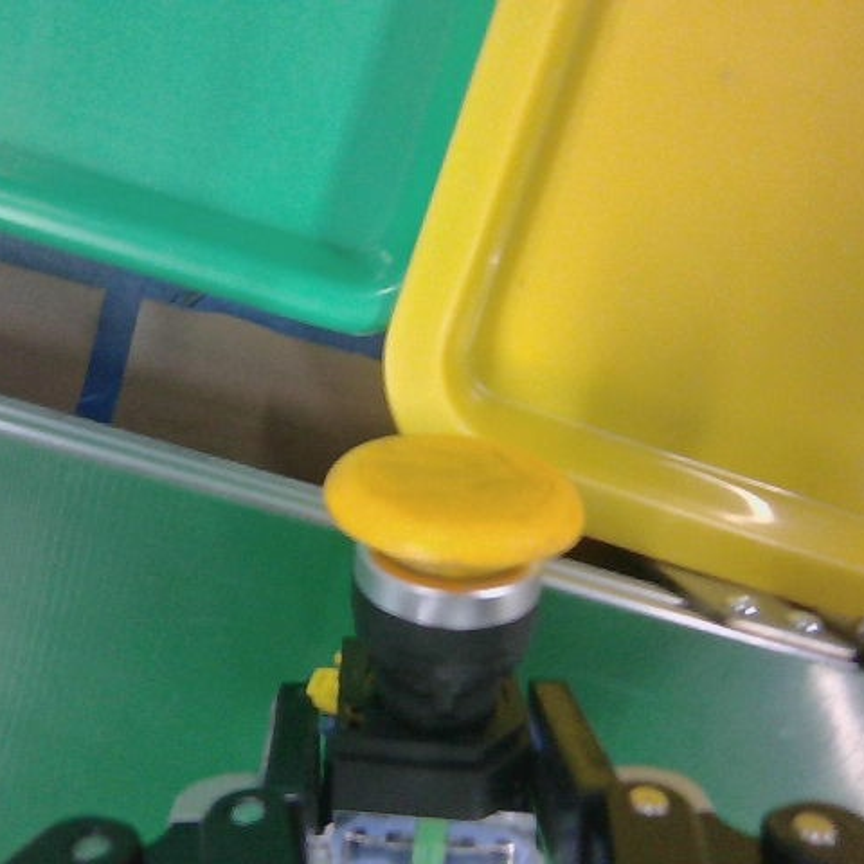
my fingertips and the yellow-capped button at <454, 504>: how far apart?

56mm in a straight line.

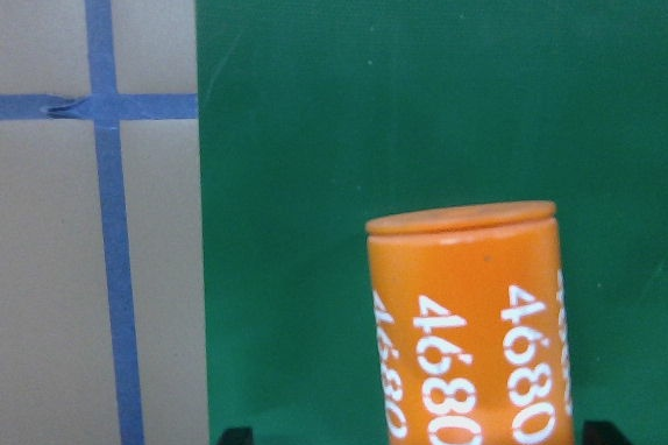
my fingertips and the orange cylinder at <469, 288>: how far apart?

63mm in a straight line.

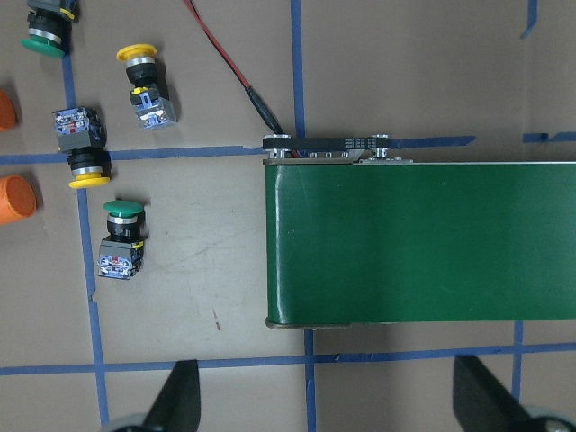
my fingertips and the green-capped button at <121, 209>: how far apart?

327mm in a straight line.

